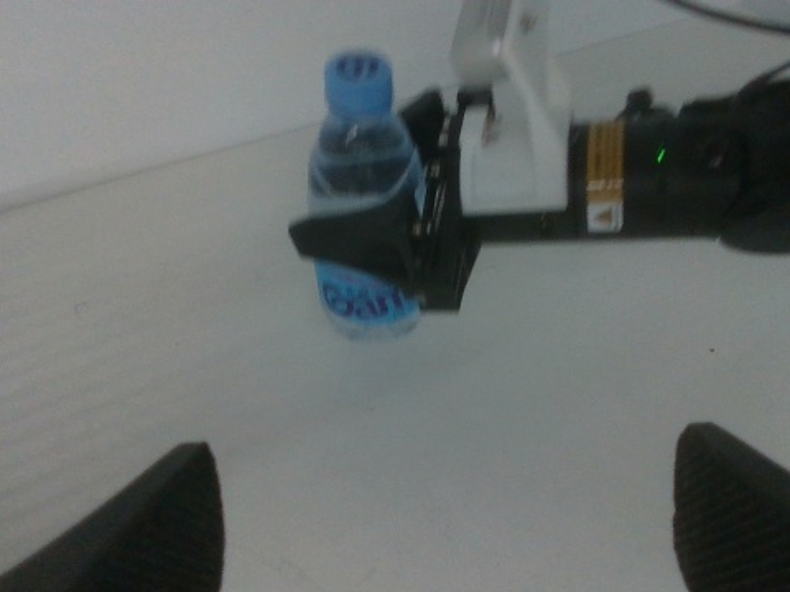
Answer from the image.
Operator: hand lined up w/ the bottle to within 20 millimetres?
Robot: no
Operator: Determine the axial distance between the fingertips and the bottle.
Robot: Along the gripper's pointing direction, the bottle lies ahead of the fingertips by 250 millimetres.
